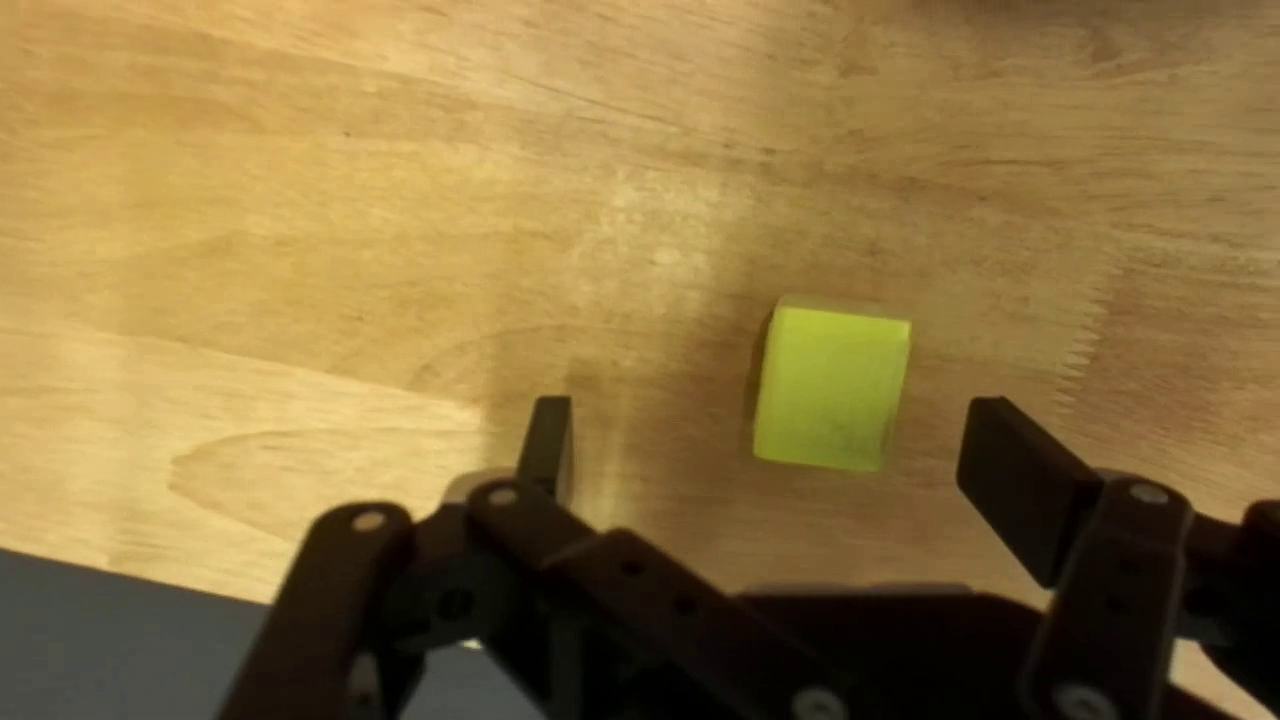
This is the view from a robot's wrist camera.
- Measured side to side, is the pale yellow block seen at column 831, row 390 larger than 6 cm?
- Nope.
- From where this photo was taken, how far away is the pale yellow block seen at column 831, row 390? In centimetres, please.
- It's roughly 15.4 cm from the lens.
